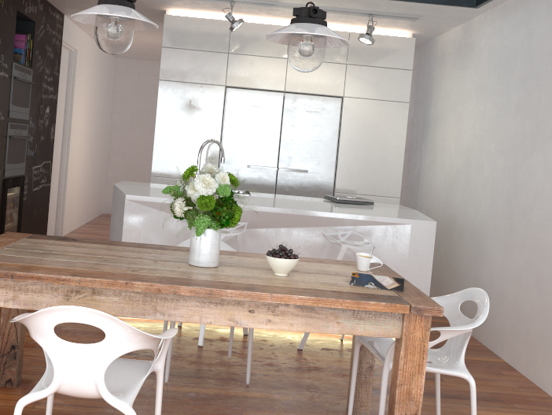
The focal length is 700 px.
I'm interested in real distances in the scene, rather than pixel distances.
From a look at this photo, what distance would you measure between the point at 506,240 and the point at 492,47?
5.03 ft

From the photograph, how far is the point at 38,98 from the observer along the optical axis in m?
6.60

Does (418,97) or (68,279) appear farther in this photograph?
(418,97)

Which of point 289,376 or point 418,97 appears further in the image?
point 418,97

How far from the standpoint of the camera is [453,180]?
6.07m

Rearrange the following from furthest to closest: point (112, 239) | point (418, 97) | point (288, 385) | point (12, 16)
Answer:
point (418, 97)
point (12, 16)
point (112, 239)
point (288, 385)

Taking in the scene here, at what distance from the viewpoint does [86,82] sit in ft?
28.8

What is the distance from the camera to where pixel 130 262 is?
2927 mm

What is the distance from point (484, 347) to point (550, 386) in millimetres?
929

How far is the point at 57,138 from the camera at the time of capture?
7.90 meters

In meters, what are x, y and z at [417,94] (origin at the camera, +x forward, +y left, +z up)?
(7.40, -1.49, 1.19)

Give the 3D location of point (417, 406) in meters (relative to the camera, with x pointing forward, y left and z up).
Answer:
(2.71, -0.53, -0.75)

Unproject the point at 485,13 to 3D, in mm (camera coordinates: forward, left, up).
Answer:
(5589, -1671, 1545)

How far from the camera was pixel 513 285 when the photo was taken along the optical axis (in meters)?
4.73

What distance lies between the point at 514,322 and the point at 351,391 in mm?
1735

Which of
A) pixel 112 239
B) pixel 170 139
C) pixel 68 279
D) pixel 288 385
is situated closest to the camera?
pixel 68 279

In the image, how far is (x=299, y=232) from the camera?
4849mm

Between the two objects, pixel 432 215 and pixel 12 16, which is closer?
pixel 12 16

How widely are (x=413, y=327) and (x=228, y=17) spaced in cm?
385

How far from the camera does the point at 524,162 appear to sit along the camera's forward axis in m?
4.69

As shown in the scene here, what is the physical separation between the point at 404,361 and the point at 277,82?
4.30 metres

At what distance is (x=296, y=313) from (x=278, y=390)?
1.23 metres

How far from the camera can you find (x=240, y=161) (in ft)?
21.8
